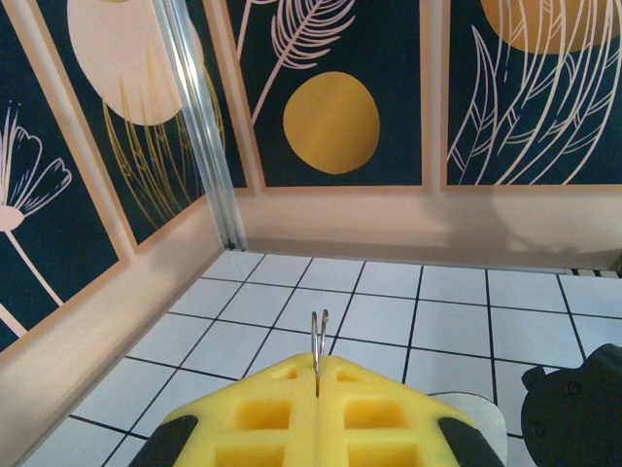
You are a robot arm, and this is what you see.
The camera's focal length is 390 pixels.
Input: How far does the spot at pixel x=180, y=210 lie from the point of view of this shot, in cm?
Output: Its depth is about 72.5 cm.
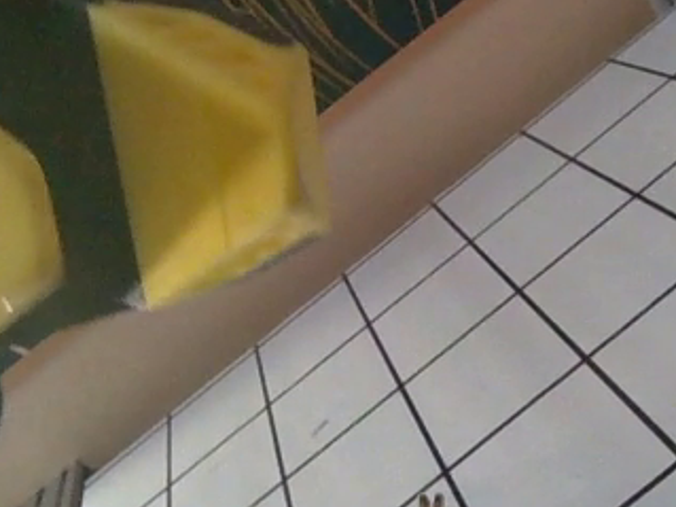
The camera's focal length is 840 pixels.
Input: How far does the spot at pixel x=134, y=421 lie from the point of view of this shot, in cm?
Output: Its depth is about 81.4 cm.
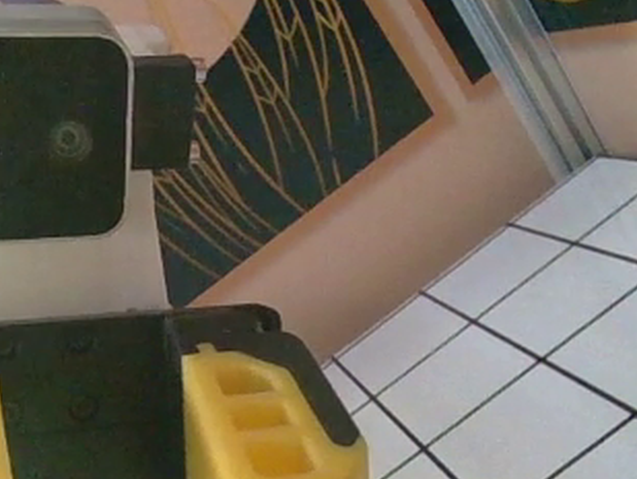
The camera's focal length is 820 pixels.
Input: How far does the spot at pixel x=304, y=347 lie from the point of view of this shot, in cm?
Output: Its depth is about 16.6 cm.
